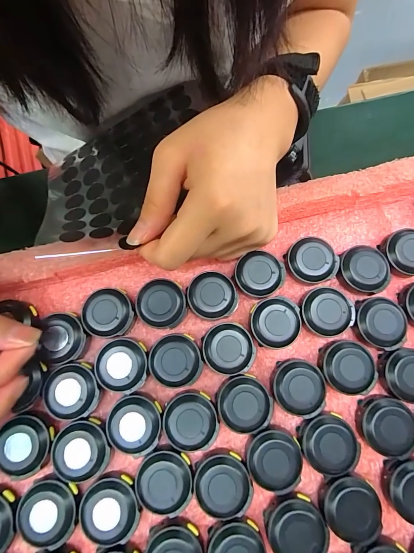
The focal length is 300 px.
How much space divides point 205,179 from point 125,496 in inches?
6.46

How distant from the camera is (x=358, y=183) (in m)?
0.193

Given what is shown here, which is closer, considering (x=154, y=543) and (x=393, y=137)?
(x=154, y=543)

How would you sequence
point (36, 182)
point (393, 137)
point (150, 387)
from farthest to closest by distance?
point (393, 137) → point (36, 182) → point (150, 387)

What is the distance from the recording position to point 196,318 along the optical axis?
7.28 inches

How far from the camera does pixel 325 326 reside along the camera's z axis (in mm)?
173

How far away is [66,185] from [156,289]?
0.109 meters

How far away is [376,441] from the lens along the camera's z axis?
162mm

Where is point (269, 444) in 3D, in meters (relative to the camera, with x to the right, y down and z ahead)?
(0.033, 0.089, 0.163)

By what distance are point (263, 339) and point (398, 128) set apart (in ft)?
0.890

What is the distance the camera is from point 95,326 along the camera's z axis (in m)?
0.173

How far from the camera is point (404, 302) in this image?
18.0 centimetres

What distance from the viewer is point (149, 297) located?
17.5 centimetres

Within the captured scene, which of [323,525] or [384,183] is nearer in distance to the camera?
[323,525]

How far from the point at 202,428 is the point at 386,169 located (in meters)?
0.198

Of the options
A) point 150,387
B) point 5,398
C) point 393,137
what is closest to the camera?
point 5,398

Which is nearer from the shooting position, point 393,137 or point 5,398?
point 5,398

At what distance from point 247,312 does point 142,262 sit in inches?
2.94

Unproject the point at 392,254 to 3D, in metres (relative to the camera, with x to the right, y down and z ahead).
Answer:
(0.114, -0.014, 0.183)

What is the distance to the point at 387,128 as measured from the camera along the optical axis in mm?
292

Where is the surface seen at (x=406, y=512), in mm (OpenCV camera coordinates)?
(101, 119, 156)

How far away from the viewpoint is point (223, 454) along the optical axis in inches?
6.53

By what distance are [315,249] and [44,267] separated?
164 mm
